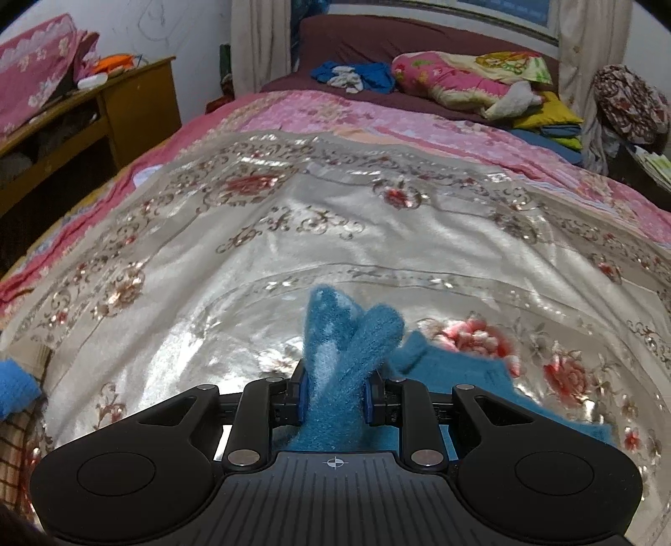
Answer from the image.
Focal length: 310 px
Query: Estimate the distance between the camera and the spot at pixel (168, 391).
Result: Approx. 0.271 metres
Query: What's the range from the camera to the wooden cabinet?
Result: Approx. 0.822 metres
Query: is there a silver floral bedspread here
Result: Yes
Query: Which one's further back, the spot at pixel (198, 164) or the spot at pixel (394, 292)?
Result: The spot at pixel (198, 164)
